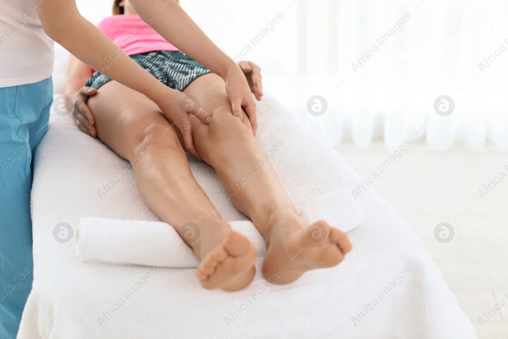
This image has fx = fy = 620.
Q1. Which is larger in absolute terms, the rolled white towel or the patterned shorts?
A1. the rolled white towel

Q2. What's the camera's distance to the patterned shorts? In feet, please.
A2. 6.7ft

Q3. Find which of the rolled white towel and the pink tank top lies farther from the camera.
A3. the pink tank top

